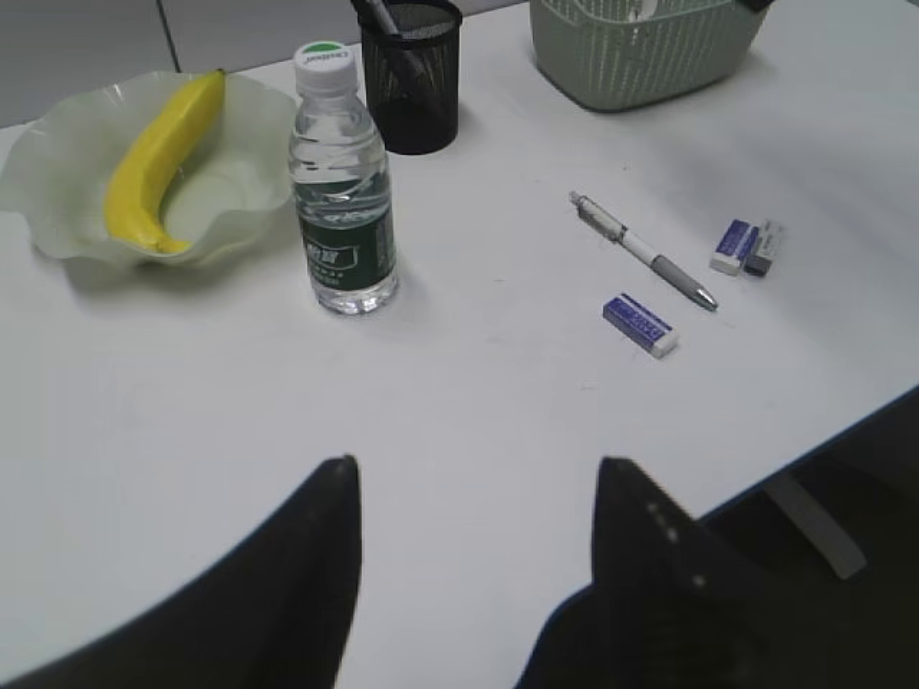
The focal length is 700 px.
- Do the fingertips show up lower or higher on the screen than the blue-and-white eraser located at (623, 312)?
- Lower.
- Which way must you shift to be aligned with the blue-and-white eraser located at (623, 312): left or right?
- Right.
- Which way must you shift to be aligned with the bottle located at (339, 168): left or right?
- Left.
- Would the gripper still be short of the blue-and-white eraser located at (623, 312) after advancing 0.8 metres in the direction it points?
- Nope.
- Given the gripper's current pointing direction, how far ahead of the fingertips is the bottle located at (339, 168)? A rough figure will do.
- 12 inches.
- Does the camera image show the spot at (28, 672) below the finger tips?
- Yep.
